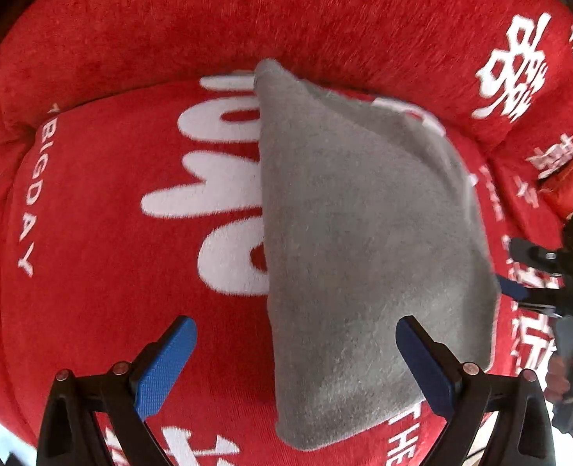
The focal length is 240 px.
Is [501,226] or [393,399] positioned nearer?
[393,399]

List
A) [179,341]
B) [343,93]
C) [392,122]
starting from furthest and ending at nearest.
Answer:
1. [343,93]
2. [392,122]
3. [179,341]

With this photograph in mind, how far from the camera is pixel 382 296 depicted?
5.20 inches

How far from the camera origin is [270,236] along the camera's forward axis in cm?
14.5

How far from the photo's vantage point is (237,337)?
6.39 inches

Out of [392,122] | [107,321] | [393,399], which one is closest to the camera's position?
[393,399]

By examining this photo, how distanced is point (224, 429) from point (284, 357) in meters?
0.10

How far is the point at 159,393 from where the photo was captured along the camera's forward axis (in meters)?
0.07

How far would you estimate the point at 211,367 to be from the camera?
15.4cm

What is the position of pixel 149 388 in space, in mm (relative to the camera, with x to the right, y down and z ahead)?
(-50, 54, 62)

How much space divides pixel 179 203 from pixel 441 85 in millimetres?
305

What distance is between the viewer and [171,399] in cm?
14.0

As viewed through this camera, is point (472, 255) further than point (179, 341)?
Yes

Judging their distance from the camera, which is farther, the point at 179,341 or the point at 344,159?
the point at 344,159

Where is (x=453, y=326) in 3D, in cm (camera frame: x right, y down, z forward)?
(13.3, 7.3, 14.7)

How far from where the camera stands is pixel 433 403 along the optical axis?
2.36 inches

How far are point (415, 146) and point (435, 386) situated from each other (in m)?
0.19

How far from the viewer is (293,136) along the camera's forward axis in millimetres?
156

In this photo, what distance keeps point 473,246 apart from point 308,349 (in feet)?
0.55

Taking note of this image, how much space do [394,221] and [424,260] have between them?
0.04m

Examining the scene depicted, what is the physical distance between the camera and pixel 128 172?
18.1 cm

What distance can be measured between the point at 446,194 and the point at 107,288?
0.29m

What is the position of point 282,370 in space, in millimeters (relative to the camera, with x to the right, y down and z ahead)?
(-3, 79, 124)
